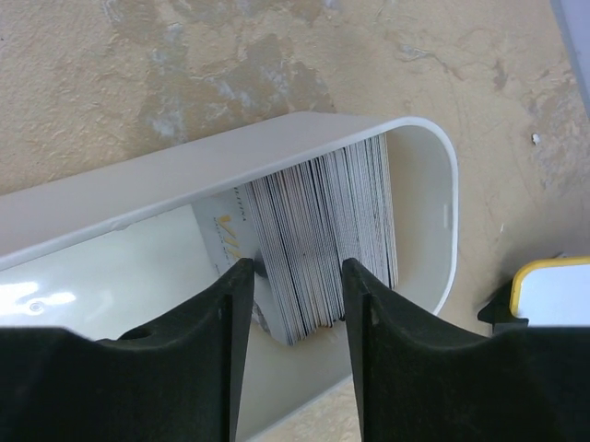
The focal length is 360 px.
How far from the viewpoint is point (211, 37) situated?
0.518ft

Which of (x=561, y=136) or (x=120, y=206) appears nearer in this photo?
(x=120, y=206)

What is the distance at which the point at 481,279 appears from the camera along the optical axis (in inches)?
13.28

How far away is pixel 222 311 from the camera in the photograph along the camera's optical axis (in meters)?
0.091

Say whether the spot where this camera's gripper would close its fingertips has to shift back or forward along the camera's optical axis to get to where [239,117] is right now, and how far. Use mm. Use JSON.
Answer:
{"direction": "forward", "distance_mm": 26}

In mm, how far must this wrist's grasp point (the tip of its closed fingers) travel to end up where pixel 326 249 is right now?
15

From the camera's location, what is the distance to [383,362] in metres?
0.071

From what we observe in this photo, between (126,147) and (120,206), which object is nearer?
(120,206)

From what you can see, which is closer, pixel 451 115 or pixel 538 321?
pixel 451 115

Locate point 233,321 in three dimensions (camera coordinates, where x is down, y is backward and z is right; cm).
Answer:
(2.6, -9.6, -1.8)

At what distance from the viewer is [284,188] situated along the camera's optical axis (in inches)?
5.40

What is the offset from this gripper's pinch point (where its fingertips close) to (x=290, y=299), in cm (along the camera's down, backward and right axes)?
(1.6, -0.7, -0.3)

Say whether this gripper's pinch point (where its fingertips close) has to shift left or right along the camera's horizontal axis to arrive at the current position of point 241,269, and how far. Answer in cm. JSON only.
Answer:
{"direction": "left", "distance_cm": 2.0}

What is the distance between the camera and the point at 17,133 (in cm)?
13.4

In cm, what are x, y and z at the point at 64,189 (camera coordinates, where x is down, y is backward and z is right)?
(-1.3, -12.8, -8.5)

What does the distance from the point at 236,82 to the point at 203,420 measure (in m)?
0.144

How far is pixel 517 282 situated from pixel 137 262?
31.1 centimetres

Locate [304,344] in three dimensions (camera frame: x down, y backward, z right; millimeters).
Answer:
(55, -167, 2)

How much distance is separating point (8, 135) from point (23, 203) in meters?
0.034

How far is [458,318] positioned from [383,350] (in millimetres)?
302

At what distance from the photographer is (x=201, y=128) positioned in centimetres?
16.8

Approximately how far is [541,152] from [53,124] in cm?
36.6

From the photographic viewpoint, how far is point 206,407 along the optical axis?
72mm

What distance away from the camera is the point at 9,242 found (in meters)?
0.085

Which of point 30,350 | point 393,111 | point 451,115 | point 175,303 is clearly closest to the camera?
point 30,350

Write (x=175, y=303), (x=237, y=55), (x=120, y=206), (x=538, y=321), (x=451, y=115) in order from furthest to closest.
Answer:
(x=538, y=321)
(x=451, y=115)
(x=175, y=303)
(x=237, y=55)
(x=120, y=206)

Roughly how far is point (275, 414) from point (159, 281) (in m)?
0.085
